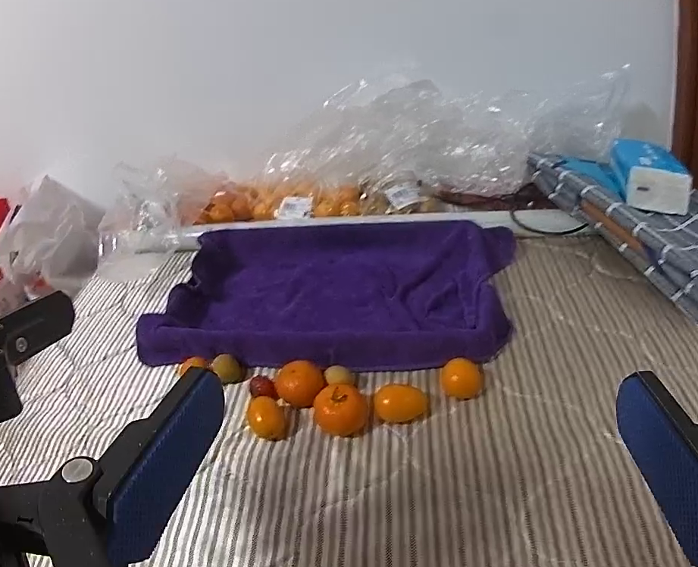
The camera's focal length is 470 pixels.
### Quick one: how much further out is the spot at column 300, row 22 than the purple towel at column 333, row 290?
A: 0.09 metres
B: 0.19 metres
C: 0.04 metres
A

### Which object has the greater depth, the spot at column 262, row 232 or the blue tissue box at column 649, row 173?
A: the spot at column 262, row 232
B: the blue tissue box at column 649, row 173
A

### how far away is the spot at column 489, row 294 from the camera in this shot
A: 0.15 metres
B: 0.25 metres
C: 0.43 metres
C

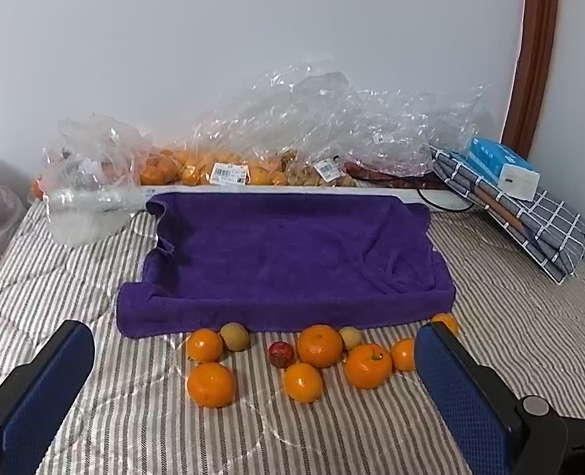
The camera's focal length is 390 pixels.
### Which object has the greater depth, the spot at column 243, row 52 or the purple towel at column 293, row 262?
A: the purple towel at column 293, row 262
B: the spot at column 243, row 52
B

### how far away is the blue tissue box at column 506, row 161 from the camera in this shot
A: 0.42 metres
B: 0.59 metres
B

